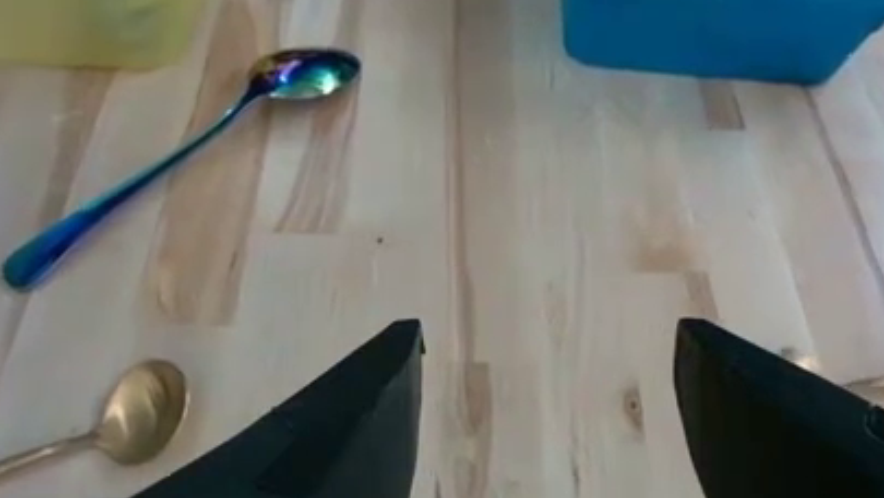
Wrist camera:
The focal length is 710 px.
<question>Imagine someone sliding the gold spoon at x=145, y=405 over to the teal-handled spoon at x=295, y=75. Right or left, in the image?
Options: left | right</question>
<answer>right</answer>
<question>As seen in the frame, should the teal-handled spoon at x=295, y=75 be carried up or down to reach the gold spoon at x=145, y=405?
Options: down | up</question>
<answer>down</answer>
